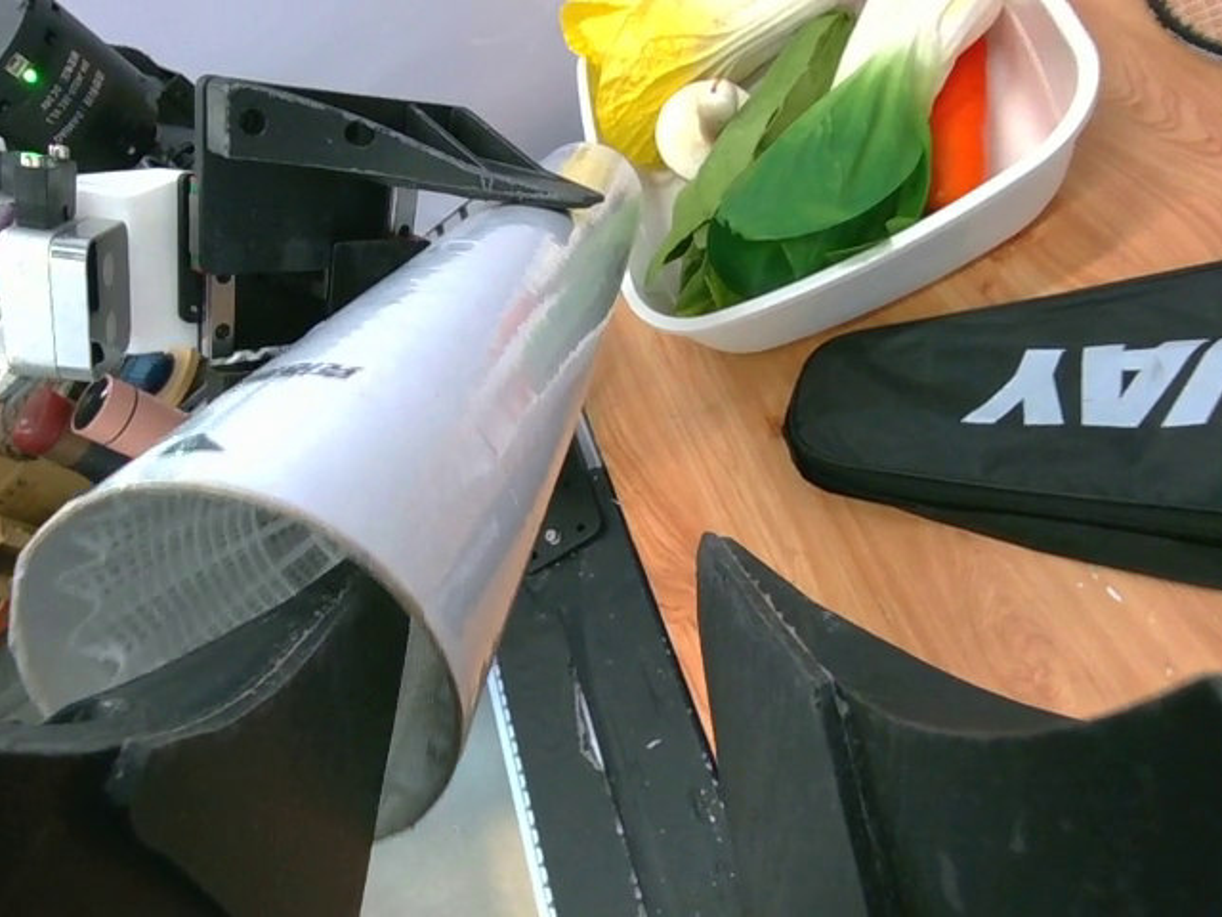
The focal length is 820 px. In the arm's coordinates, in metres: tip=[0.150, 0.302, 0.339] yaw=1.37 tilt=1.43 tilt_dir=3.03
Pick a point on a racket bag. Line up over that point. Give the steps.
Racket bag: at (1121, 425)
Where the gripper would land: (522, 552)
Error right in the picture: about 0.128 m
Error up in the picture: about 0.149 m
Picture right, in the arm's axes = (cos(yaw), sin(yaw)) = (cos(1.37), sin(1.37)) = (0.199, 0.980)
Picture up, in the arm's axes = (-sin(yaw), cos(yaw)) = (-0.980, 0.199)
Move = error right * picture right + error up * picture up = 0.128 * (0.199, 0.980) + 0.149 * (-0.980, 0.199) = (-0.121, 0.155) m
Target = tip + move = (0.150, 0.302) + (-0.121, 0.155) = (0.029, 0.457) m
Distance to move = sqrt((-0.121)^2 + 0.155^2) = 0.197 m
Lined up before moving (within 0.02 m)? 0.197 >= 0.02, so no
